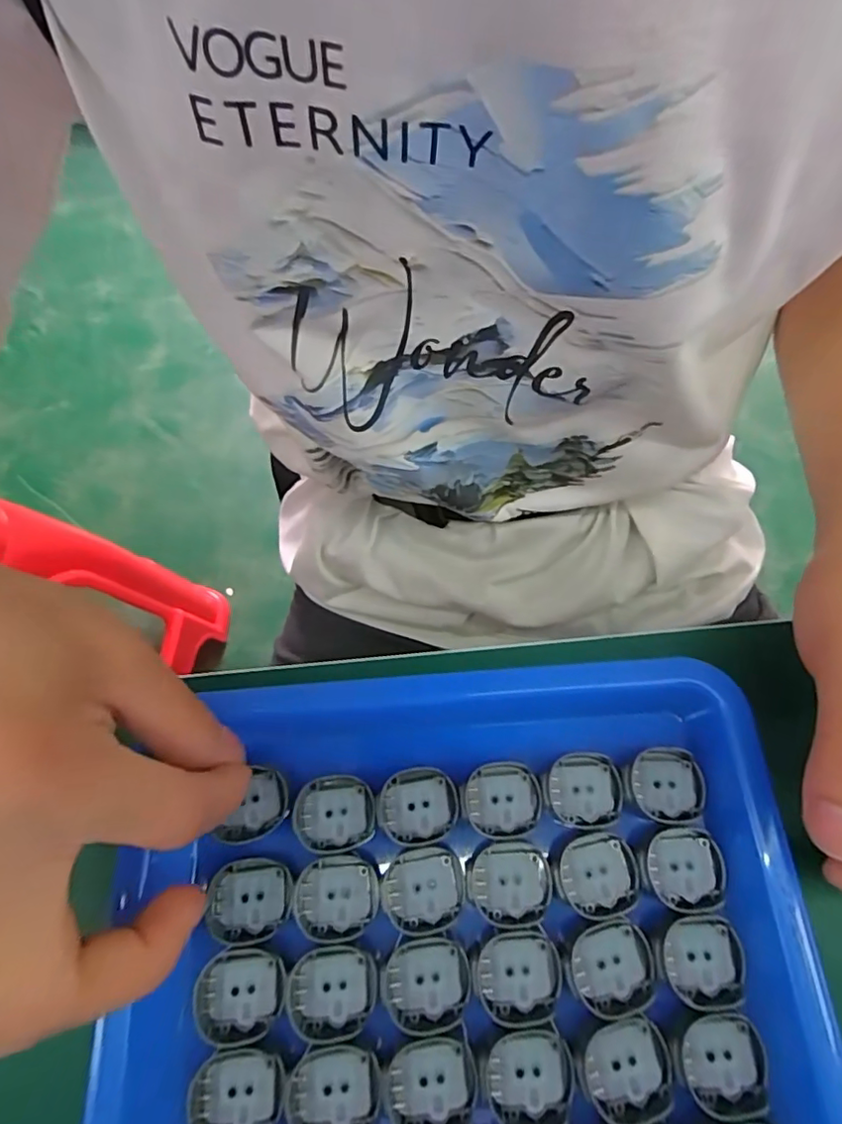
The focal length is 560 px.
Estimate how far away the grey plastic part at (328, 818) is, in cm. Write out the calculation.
Opposite edges: (292, 814), (374, 814)
Physical size ~ 3.0 cm
Size in pixels = 374 - 292 = 82 px
Distance = focal length * physical size / size in pixels = 560 * 3.0 / 82 = 20.5 cm
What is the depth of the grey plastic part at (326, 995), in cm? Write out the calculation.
Opposite edges: (331, 947), (331, 1041)
Physical size ~ 3.1 cm
Size in pixels = 1041 - 947 = 94 px
Distance = focal length * physical size / size in pixels = 560 * 3.1 / 94 = 18.5 cm
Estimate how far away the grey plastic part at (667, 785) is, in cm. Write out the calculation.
Opposite edges: (630, 787), (705, 787)
Physical size ~ 2.7 cm
Size in pixels = 705 - 630 = 75 px
Distance = focal length * physical size / size in pixels = 560 * 2.7 / 75 = 20.2 cm
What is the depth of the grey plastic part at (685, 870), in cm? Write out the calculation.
Opposite edges: (685, 827), (685, 912)
Physical size ~ 2.9 cm
Size in pixels = 912 - 827 = 85 px
Distance = focal length * physical size / size in pixels = 560 * 2.9 / 85 = 19.1 cm
